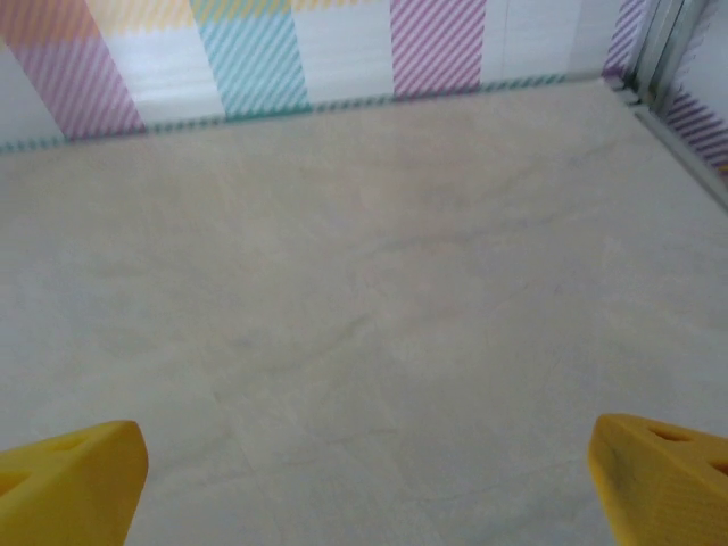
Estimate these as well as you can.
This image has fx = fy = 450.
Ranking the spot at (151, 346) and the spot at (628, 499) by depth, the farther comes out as the spot at (151, 346).
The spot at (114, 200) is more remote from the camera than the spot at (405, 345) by 11 cm.
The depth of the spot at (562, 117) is 39 cm.
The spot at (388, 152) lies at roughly 37 cm from the camera.
